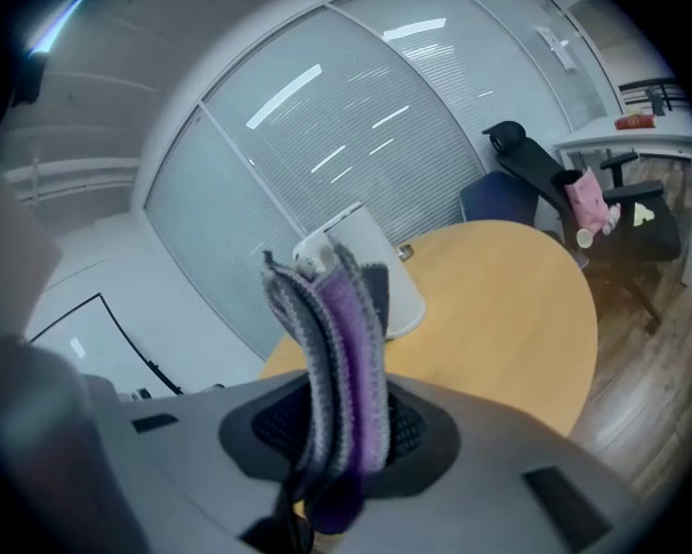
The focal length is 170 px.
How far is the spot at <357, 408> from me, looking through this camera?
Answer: Estimated at 7.2 cm.
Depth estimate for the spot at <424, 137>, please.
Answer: I'd say 70.8 cm.
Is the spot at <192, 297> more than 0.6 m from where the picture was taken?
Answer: Yes.
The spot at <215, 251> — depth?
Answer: Approximately 105.9 cm.
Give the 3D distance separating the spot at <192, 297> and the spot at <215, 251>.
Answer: 50.7 cm or so.
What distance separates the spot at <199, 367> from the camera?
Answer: Roughly 100.9 cm from the viewpoint.
